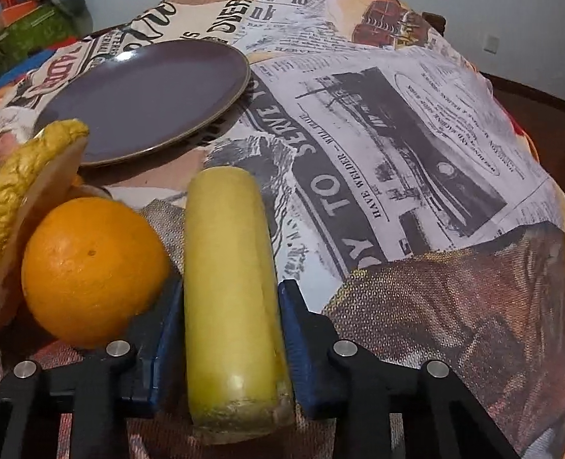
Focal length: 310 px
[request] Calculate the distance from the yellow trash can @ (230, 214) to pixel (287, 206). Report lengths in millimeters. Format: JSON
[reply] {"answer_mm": null}
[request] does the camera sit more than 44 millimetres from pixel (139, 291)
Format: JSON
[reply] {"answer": true}
